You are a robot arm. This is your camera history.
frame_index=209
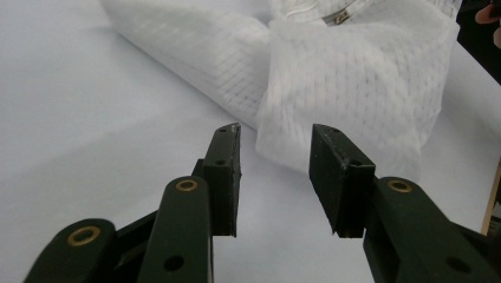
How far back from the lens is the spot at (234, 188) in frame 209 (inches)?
3.2

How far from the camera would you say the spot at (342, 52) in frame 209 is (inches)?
6.0

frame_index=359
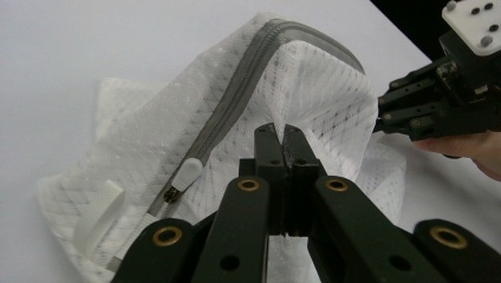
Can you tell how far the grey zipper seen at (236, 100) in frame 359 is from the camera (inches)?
5.6

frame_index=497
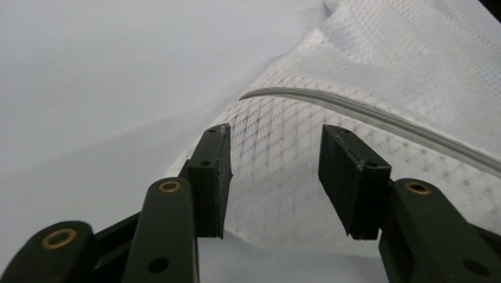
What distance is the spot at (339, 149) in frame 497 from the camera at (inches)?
3.4

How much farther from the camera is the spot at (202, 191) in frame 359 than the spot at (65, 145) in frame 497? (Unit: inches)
1.4

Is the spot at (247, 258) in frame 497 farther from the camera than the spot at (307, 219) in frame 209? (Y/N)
N

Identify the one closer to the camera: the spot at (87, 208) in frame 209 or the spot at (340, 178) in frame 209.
spot at (340, 178) in frame 209

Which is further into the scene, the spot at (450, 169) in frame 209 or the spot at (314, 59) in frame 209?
spot at (450, 169) in frame 209

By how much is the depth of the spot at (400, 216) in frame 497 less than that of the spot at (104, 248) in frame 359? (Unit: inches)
2.7

